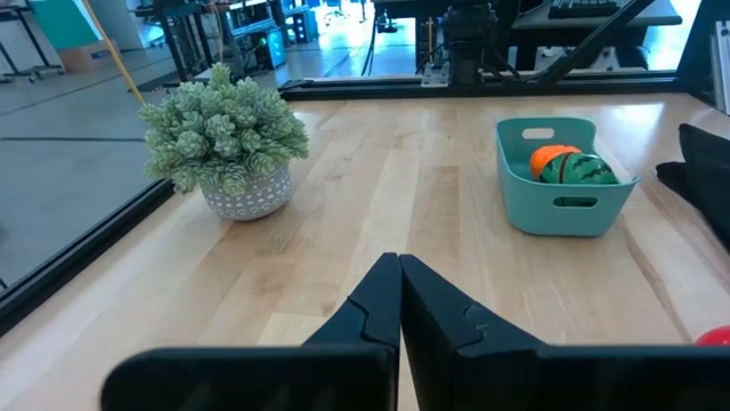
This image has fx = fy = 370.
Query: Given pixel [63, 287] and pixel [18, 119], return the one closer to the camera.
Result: pixel [63, 287]
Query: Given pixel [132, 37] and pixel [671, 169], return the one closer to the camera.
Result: pixel [671, 169]
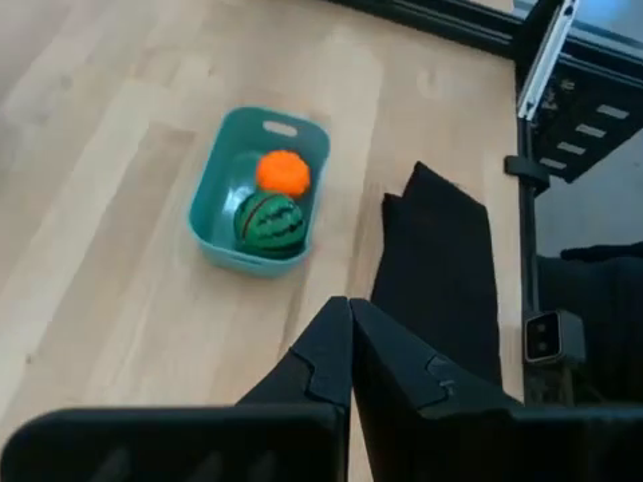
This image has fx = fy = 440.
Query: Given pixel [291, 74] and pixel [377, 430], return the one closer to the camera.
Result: pixel [377, 430]
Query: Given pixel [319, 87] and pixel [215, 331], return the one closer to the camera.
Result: pixel [215, 331]
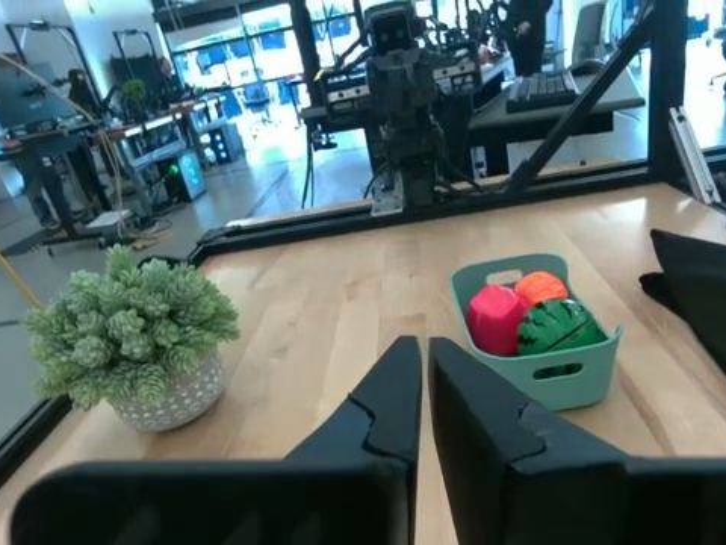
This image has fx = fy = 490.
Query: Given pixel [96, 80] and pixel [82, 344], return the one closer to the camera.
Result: pixel [82, 344]
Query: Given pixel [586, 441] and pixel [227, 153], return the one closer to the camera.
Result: pixel [586, 441]
